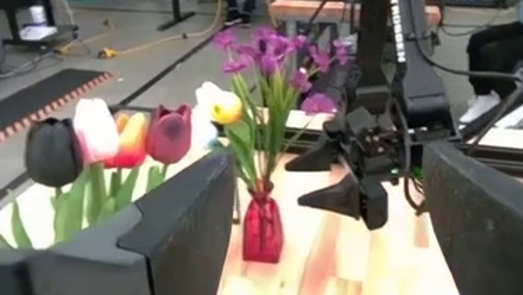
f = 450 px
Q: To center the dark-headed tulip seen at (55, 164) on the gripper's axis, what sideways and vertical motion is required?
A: Left: 16.5 cm, then down: 9.2 cm.
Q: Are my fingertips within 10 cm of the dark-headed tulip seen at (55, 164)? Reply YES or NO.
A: NO.
